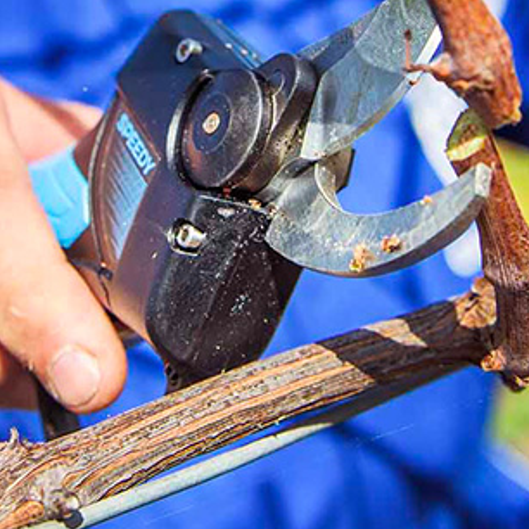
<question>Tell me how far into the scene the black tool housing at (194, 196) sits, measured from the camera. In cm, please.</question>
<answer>approximately 36.3cm</answer>
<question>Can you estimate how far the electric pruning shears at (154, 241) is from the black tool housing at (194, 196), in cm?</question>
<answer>approximately 1.4cm</answer>
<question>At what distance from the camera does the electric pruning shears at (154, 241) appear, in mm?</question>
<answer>approximately 367mm</answer>
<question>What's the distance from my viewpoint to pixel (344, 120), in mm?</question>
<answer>approximately 348mm</answer>
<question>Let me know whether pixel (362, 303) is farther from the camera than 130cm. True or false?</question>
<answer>false</answer>
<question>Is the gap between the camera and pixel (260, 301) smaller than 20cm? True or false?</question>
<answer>false</answer>
